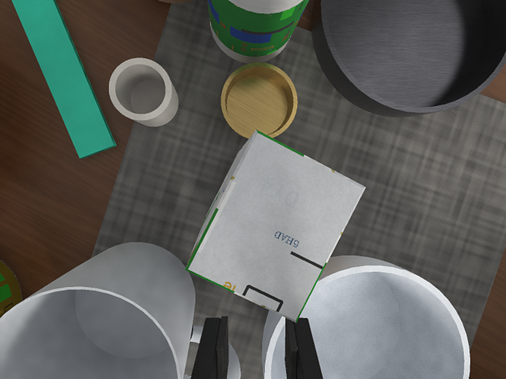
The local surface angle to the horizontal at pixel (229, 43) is 90 deg.
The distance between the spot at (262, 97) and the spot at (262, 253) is 15.3 centimeters.
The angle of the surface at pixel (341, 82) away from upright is 2 deg.
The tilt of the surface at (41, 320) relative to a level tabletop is 89 deg.
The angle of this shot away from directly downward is 5 deg.
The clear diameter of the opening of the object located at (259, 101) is 4.3 centimeters.
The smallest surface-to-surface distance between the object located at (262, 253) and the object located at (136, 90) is 4.8 centimeters.
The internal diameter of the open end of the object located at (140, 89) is 2.8 centimeters.
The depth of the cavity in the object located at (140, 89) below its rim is 3.1 centimeters.
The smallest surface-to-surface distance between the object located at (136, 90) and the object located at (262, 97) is 2.8 centimeters.
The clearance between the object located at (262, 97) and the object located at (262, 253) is 0.9 centimeters.
